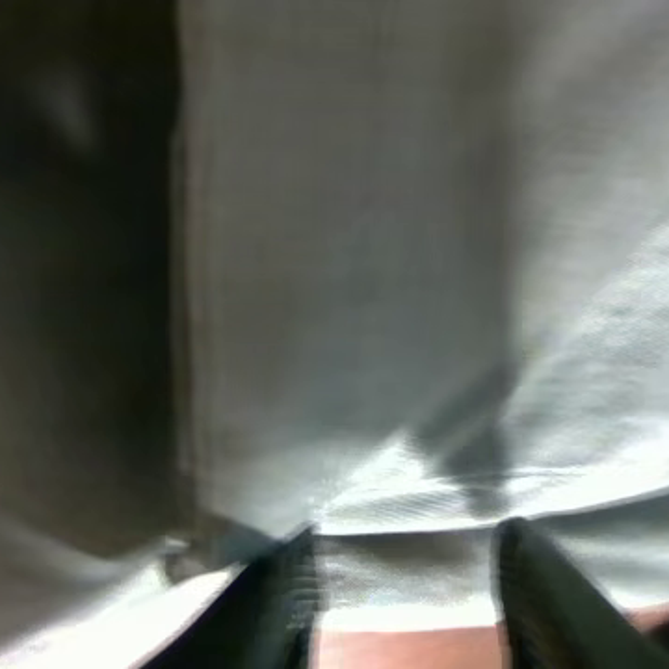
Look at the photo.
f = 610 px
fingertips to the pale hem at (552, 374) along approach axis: 1.8 in.
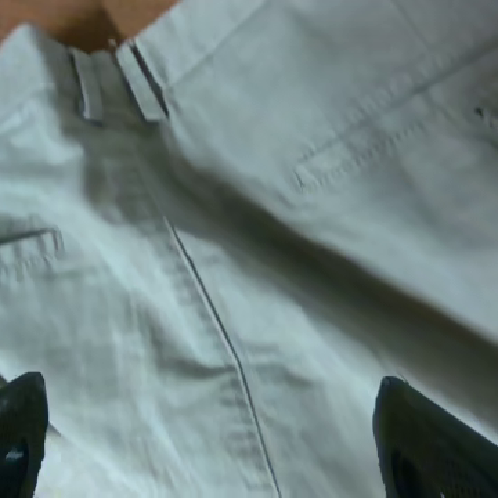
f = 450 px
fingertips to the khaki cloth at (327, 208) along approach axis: 4.4 in.
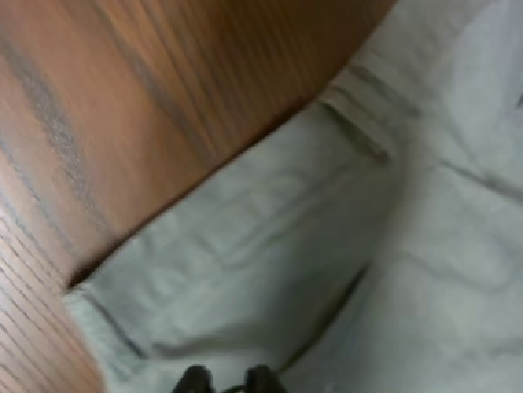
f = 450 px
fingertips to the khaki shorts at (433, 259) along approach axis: 7.3 in.
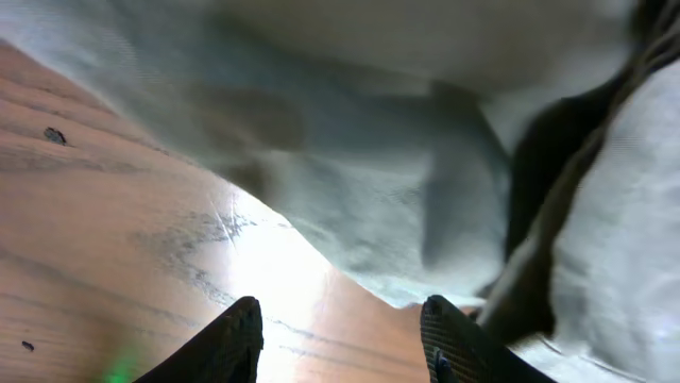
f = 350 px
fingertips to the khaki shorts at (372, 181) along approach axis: 1.8 in.
